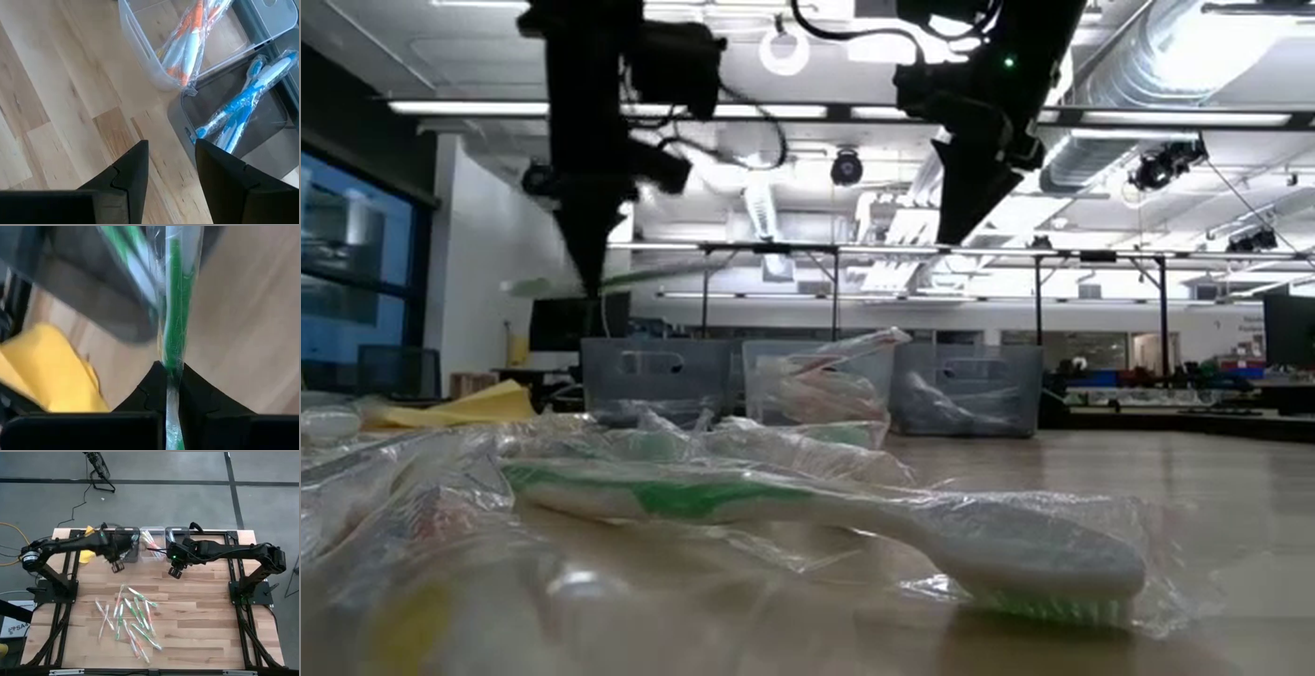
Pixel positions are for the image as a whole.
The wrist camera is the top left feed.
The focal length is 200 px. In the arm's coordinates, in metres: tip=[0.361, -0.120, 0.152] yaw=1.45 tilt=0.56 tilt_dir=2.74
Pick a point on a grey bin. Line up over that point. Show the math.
Grey bin: at (277, 106)
Going straight down, the gripper lands at: (142, 147)
Gap right in the image: about 0.211 m
Gap up in the image: about 0.065 m
Image right, in the arm's axes = (cos(yaw), sin(yaw)) = (cos(1.45), sin(1.45)) = (0.121, 0.993)
Image up, in the arm's axes = (-sin(yaw), cos(yaw)) = (-0.993, 0.121)
Move = gap right * image right + gap up * image up = 0.211 * (0.121, 0.993) + 0.065 * (-0.993, 0.121) = (-0.039, 0.217) m
Target = tip + move = (0.361, -0.120) + (-0.039, 0.217) = (0.322, 0.097) m
Length of the move = sqrt((-0.039)^2 + 0.217^2) = 0.220 m
Lined up before moving (within 0.02 m)? 0.220 >= 0.02, so no
